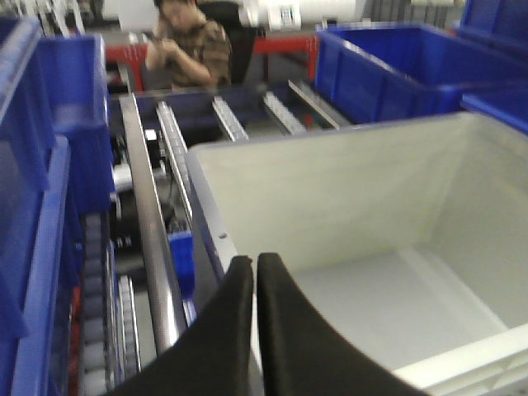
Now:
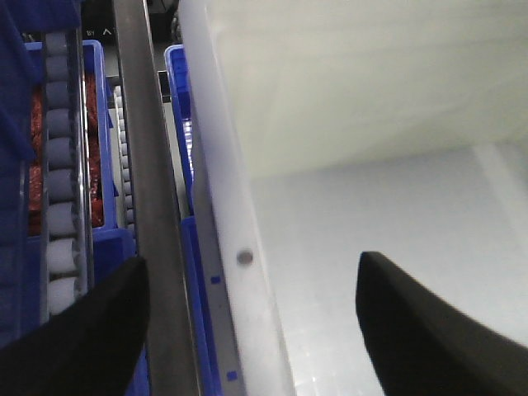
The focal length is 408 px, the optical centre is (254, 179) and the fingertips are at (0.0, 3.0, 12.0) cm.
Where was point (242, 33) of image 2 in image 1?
[217, 170]
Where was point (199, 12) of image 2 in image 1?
[194, 157]
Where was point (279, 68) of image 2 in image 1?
[241, 188]
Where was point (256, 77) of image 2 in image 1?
[229, 196]
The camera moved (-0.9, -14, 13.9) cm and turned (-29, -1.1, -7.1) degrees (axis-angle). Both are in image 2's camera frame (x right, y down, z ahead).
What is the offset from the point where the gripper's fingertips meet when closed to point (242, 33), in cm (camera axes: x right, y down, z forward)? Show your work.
Match in image 1: (217, 170)
Lens distortion: small
Corrected for the turn = (217, 170) rotated by (29, 1.1, 7.1) degrees = (236, -63)
Shift in y = -63 - 33 = -96 px
Pixels from centre = -63 - 179 = -242 px
Depth = (focal length × move down - pixels from centre × move ahead) / shift = (408 × (-14) - (-242) × 13.9) / (-96) = (-5712 - (-3363.8)) / (-96) = -2348.2 / (-96) = 24.5 cm
Right of the camera = (x - centre x) × depth / focal length = (242 - 254) × 24.5 / 408 = -0.7 cm
Down from the camera = (y - centre y) × depth / focal length = (33 - 179) × 24.5 / 408 = -8.8 cm
Offset = (right, down, depth) - fingertips = (-0.7, -8.8, 24.5) - (0.0, 3.0, 12.0) = (-0.7, -11.8, 12.5) cm
Between the fingers? no
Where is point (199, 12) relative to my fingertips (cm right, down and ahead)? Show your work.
Match in image 1: (194, 157)
Lens distortion: small
Corrected for the turn = (194, 157) rotated by (29, 1.1, 7.1) degrees = (210, -85)
Shift in y = -85 - 12 = -97 px
Pixels from centre = -85 - 179 = -264 px
Depth = (focal length × move down - pixels from centre × move ahead) / shift = (408 × (-14) - (-264) × 13.9) / (-97) = (-5712 - (-3669.6)) / (-97) = -2042.4 / (-97) = 21.1 cm
Right of the camera = (x - centre x) × depth / focal length = (199 - 254) × 21.1 / 408 = -2.8 cm
Down from the camera = (y - centre y) × depth / focal length = (12 - 179) × 21.1 / 408 = -8.6 cm
Offset = (right, down, depth) - fingertips = (-2.8, -8.6, 21.1) - (0.0, 3.0, 12.0) = (-2.8, -11.6, 9.1) cm
Between the fingers? no
